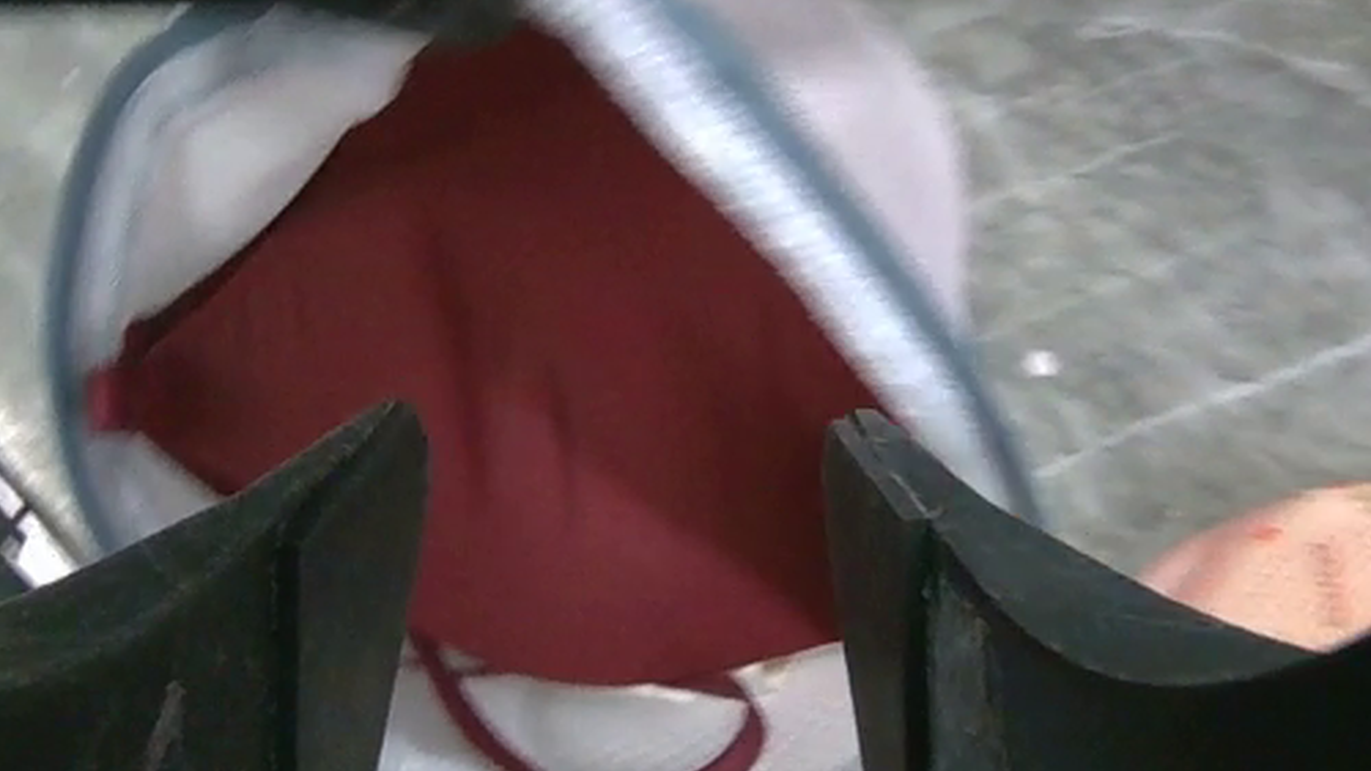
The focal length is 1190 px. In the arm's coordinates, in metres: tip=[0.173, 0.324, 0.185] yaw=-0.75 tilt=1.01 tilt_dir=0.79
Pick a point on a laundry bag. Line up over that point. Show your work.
Laundry bag: pixel (585, 231)
Spot straight below the gripper: (621, 443)
Error right in the image ~ -0.007 m
Error up in the image ~ 0.041 m
Image right, in the arm's axes = (cos(yaw), sin(yaw)) = (cos(-0.75), sin(-0.75)) = (0.732, -0.682)
Image up, in the arm's axes = (-sin(yaw), cos(yaw)) = (0.682, 0.732)
Move = error right * image right + error up * image up = -0.007 * (0.732, -0.682) + 0.041 * (0.682, 0.732) = (0.023, 0.035) m
Goal = tip + move = (0.173, 0.324) + (0.023, 0.035) = (0.196, 0.359) m
Length of the move = sqrt(0.023**2 + 0.035**2) = 0.042 m
Already lined up (within 0.02 m)? 0.042 >= 0.02, so no
